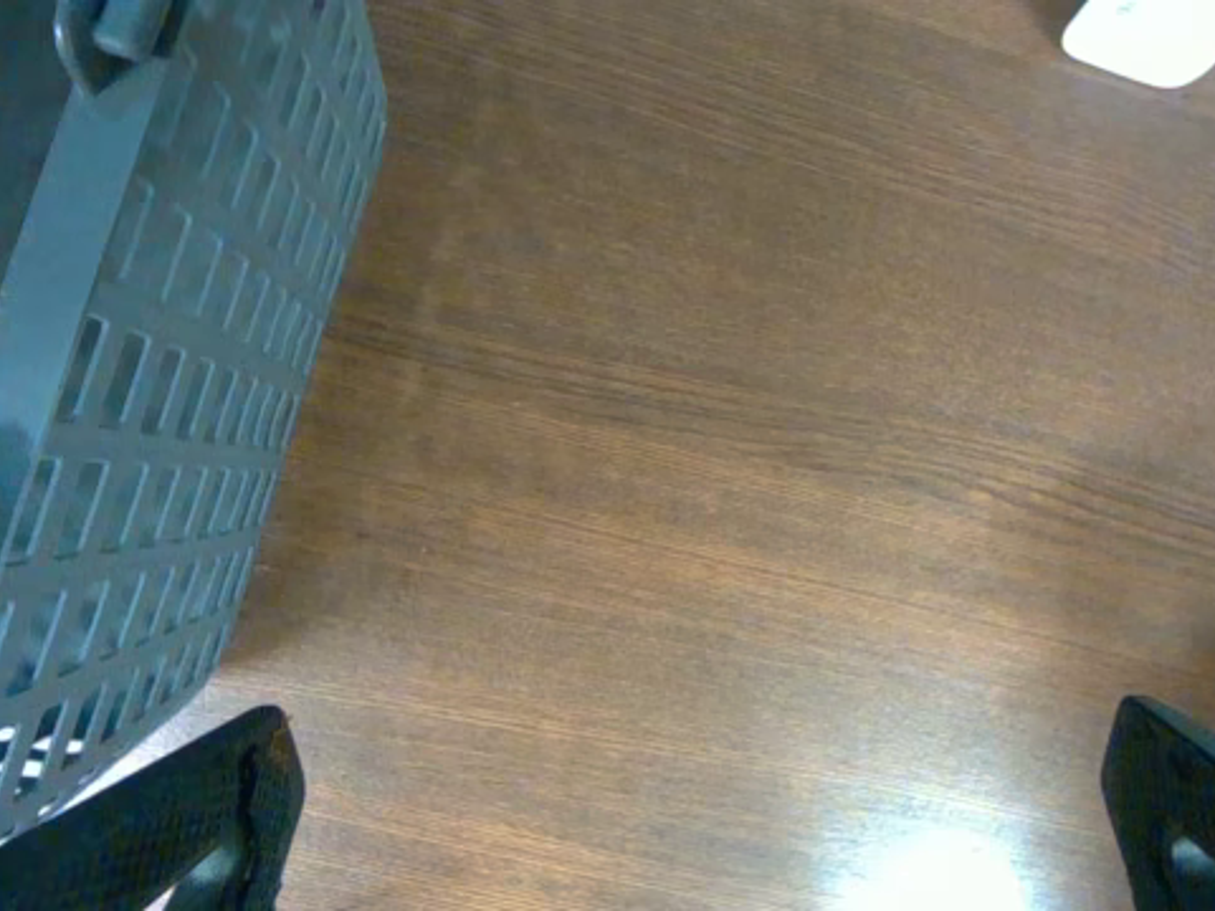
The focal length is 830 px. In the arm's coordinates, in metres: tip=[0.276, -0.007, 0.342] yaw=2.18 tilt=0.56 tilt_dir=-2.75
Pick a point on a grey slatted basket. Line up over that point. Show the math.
Grey slatted basket: pixel (145, 345)
Where the gripper would land: (617, 574)
Gap right in the picture ≈ -0.143 m
Gap up in the picture ≈ 0.077 m
Picture right, in the arm's axes = (cos(yaw), sin(yaw)) = (cos(2.18), sin(2.18)) = (-0.572, 0.820)
Picture up, in the arm's axes = (-sin(yaw), cos(yaw)) = (-0.820, -0.572)
Move = gap right × picture right + gap up × picture up = -0.143 × (-0.572, 0.820) + 0.077 × (-0.820, -0.572) = (0.019, -0.161) m
New position = tip + move = (0.276, -0.007) + (0.019, -0.161) = (0.295, -0.168) m
Distance to move = √(0.019² + (-0.161)²) = 0.162 m
Lined up to begin with (within 0.02 m)? 0.162 ≥ 0.02, so no
